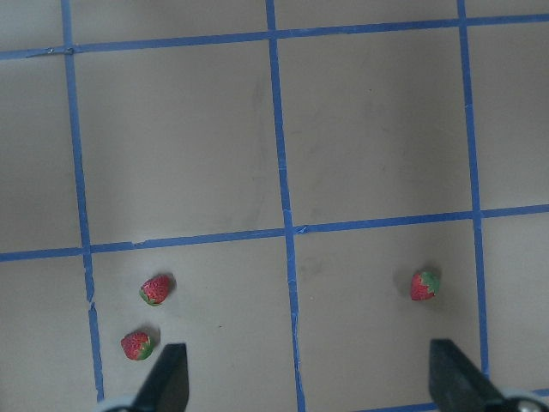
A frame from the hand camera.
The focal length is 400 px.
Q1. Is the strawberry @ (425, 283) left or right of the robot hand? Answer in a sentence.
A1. To center on the strawberry @ (425, 283), the arm must translate right.

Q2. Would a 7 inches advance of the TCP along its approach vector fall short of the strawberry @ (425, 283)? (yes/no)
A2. Yes.

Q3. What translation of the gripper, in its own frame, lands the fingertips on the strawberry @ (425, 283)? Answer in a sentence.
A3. The hand-frame displacement from the fingertips to the strawberry @ (425, 283) is 6.4 inches to the right, 2.5 inches down and 12.0 inches forward.

